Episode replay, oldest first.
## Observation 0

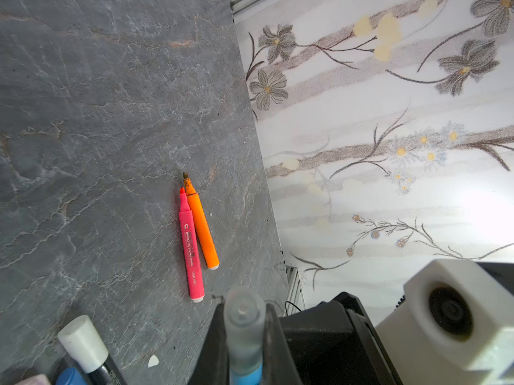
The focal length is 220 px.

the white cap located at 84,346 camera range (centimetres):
13.2
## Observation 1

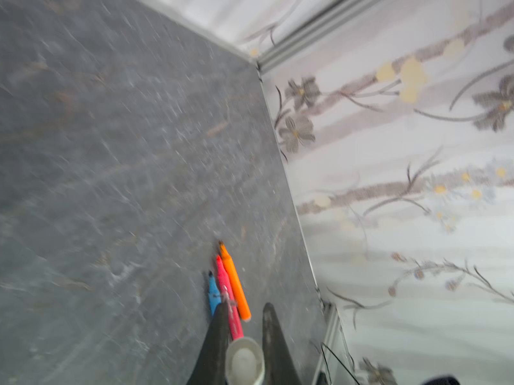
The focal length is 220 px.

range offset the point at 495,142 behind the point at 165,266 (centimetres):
22.1
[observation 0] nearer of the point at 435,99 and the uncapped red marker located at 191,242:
uncapped red marker located at 191,242
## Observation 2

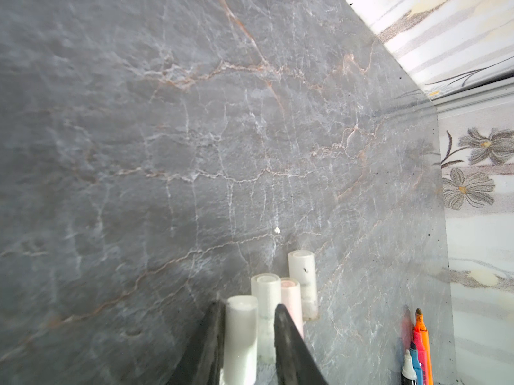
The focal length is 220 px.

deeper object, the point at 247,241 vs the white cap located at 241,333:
point at 247,241
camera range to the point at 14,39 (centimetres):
5.8
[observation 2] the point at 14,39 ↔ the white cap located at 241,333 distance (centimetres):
12.3
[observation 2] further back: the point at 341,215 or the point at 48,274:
point at 341,215
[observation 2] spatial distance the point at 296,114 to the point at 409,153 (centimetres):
28.0
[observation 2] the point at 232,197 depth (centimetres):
10.8
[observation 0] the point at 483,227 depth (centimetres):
53.1
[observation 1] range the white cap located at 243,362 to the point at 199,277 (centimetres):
23.4
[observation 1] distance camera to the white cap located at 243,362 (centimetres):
6.3
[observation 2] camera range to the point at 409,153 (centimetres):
34.1
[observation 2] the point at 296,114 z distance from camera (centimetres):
14.9
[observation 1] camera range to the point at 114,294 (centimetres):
19.3
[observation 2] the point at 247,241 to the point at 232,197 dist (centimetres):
2.4
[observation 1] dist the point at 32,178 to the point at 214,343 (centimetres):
19.5
